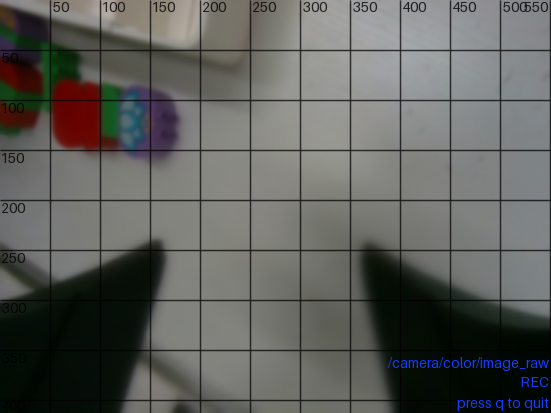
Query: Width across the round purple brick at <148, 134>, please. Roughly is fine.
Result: 0.05 meters
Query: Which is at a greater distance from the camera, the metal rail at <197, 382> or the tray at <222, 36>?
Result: The more distant is the metal rail.
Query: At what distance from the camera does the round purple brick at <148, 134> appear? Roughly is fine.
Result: Roughly 0.29 meters from the viewpoint.
